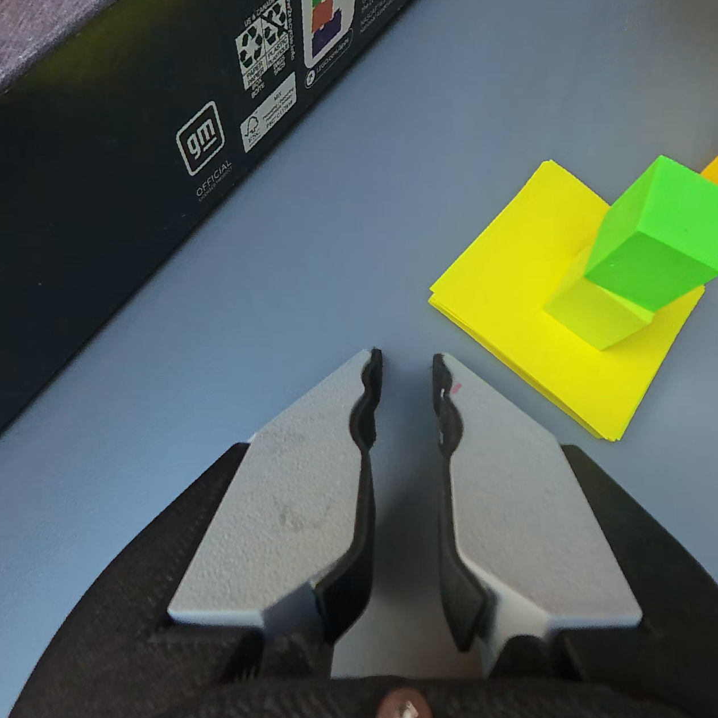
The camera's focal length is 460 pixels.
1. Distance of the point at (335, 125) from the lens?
18.5 centimeters.
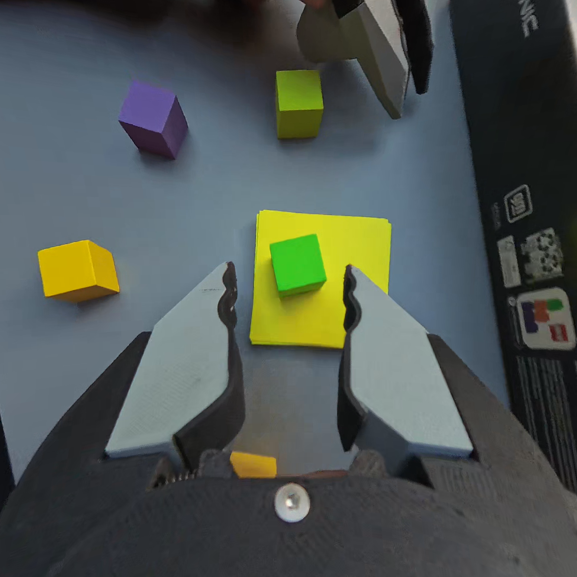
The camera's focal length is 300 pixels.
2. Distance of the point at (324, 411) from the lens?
17.2 centimeters.
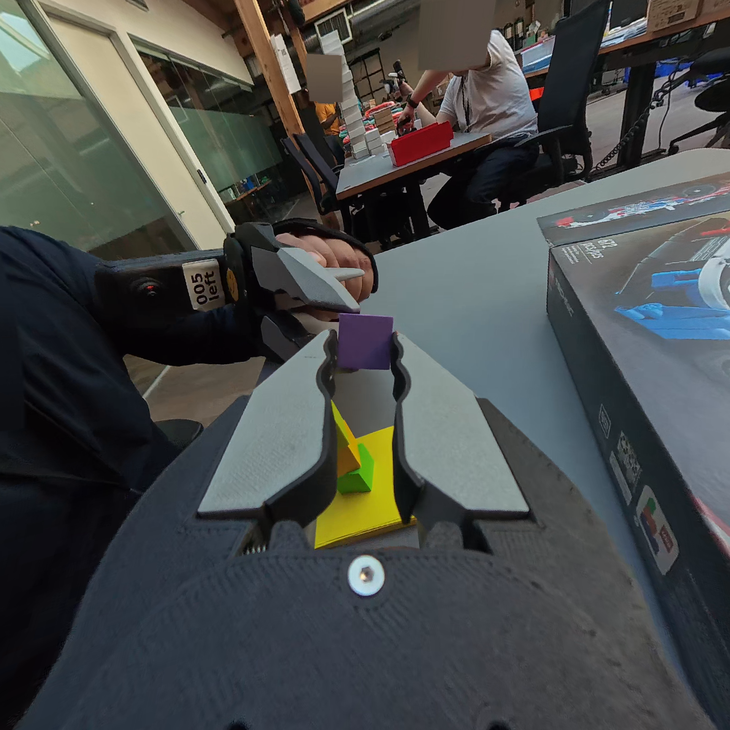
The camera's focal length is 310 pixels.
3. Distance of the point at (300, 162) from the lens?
264.6 centimeters.
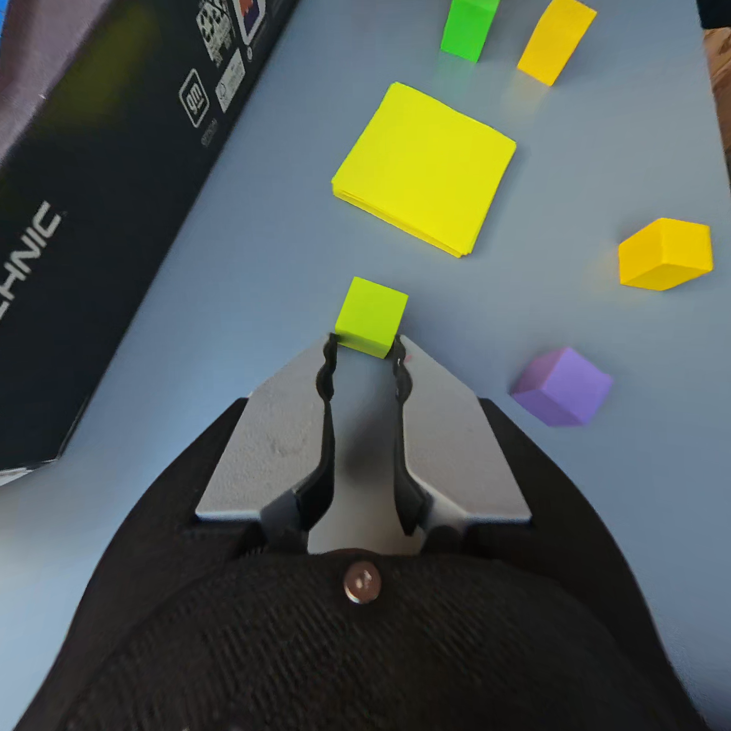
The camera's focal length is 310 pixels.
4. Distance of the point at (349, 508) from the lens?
14.2 centimeters.
